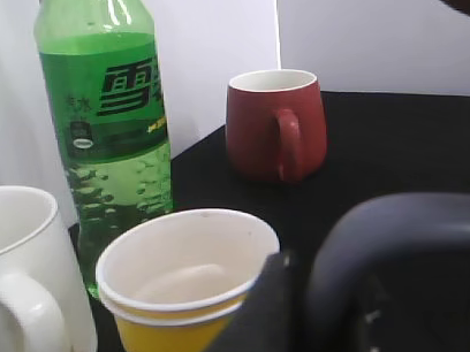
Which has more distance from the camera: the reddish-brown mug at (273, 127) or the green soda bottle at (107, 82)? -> the reddish-brown mug
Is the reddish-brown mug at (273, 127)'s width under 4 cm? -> no
